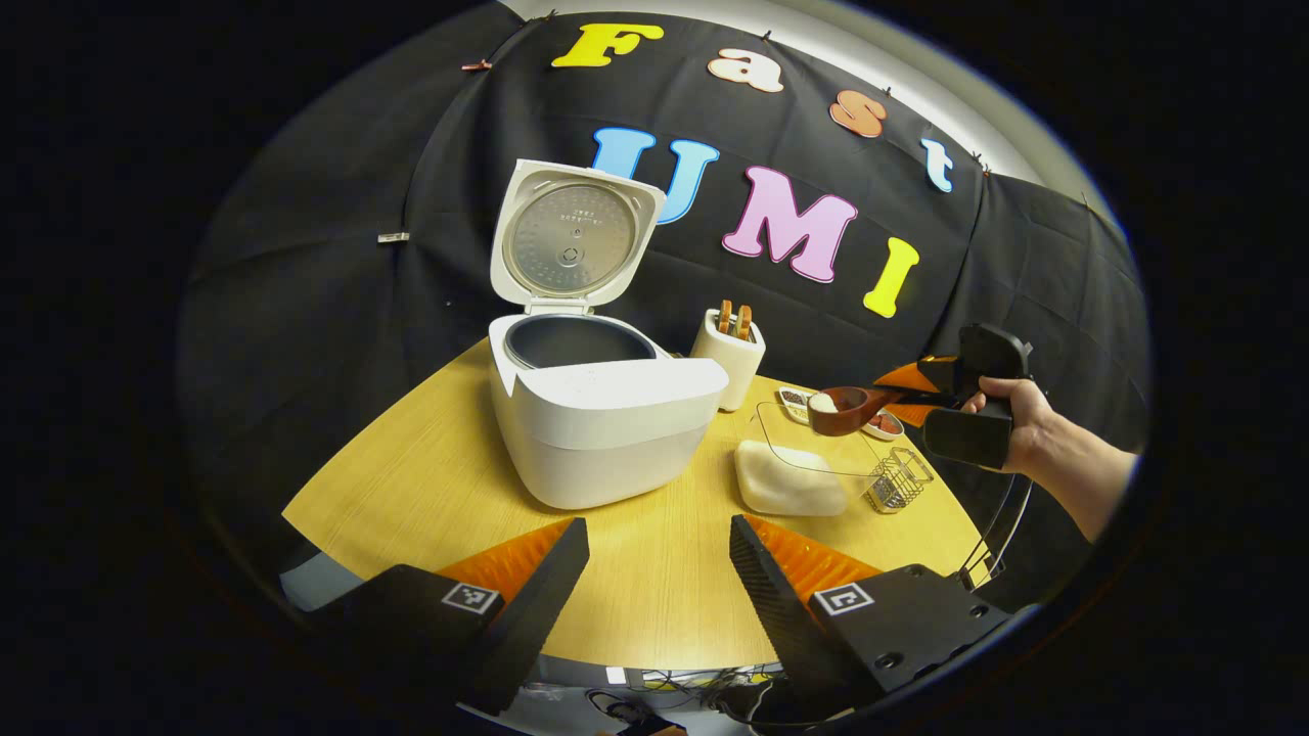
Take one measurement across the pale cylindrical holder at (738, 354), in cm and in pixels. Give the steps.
True size: about 13.1 cm
Opposite edges: (693, 346), (754, 372)
Size in pixels = sqrt((754 - 693)^2 + (372 - 346)^2) = 66 px
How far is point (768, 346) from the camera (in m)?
0.894
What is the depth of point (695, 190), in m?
0.704
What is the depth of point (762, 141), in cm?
62.7
